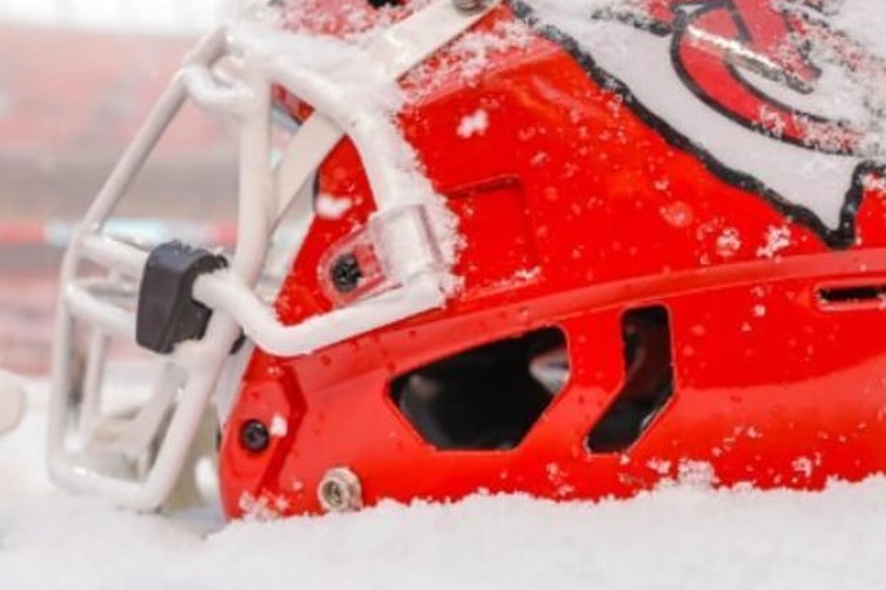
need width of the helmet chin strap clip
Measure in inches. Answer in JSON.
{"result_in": 1.0}
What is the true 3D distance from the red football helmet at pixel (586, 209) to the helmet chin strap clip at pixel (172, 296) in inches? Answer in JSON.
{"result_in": 5.7}
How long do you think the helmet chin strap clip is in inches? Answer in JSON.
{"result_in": 1.5}
